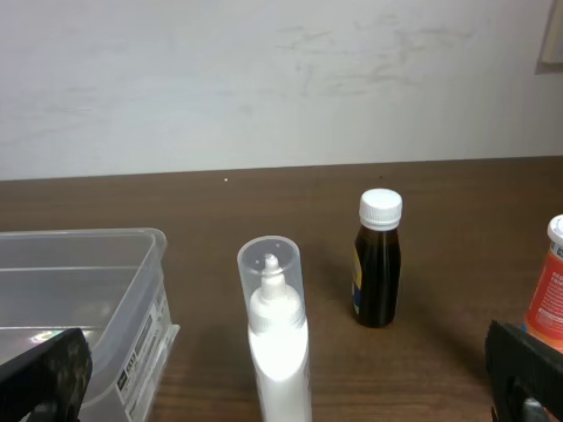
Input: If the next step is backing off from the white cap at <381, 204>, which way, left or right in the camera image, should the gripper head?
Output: left
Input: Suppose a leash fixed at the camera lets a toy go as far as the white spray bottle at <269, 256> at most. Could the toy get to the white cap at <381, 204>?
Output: no
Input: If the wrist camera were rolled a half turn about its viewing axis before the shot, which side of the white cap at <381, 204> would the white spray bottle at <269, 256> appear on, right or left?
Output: right
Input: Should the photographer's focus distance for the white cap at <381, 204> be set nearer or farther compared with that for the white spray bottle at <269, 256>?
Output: farther
